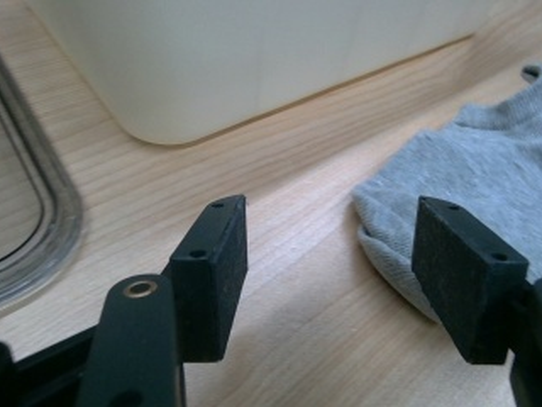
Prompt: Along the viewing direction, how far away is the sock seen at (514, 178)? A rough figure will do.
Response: The sock seen at (514, 178) sits about 16 centimetres away.

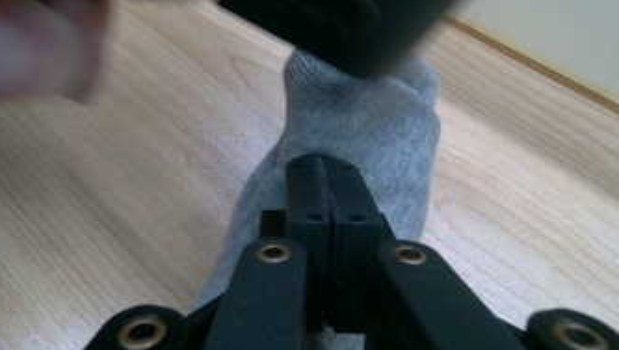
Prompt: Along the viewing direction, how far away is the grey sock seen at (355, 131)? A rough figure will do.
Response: The grey sock seen at (355, 131) sits about 10 centimetres away.

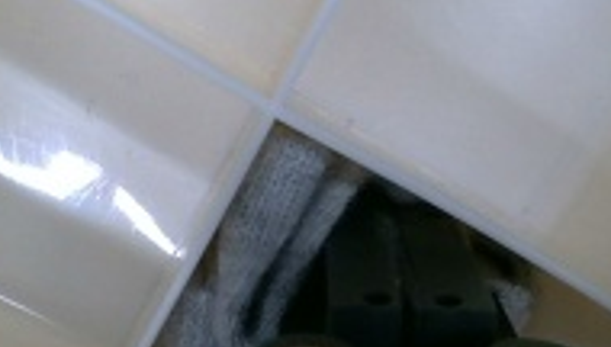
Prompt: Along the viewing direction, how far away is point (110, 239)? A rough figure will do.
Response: Point (110, 239) sits about 13 centimetres away.

